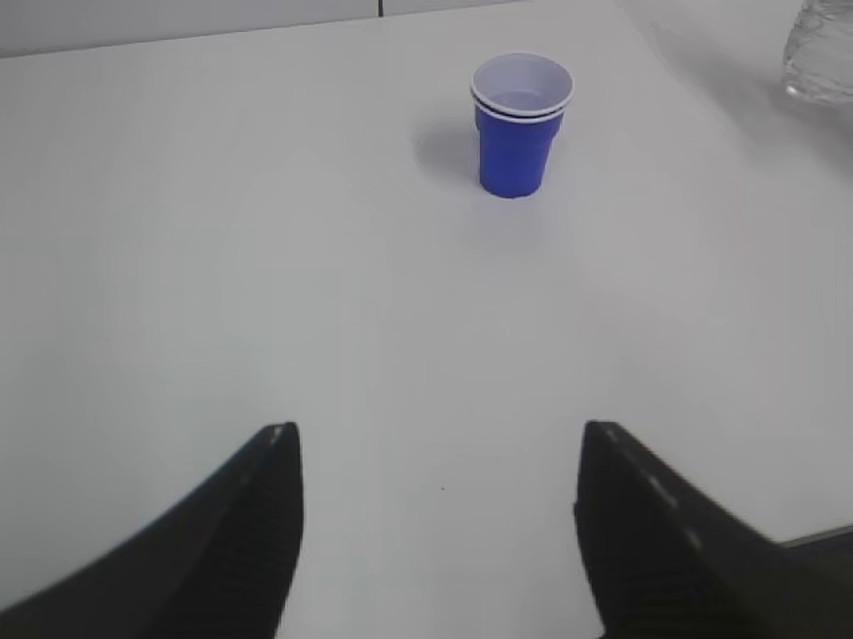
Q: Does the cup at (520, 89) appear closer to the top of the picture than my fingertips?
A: Yes
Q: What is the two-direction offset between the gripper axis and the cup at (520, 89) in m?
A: Right 0.064 metres, up 0.042 metres
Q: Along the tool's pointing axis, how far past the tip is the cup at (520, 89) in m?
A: Roughly 0.406 metres
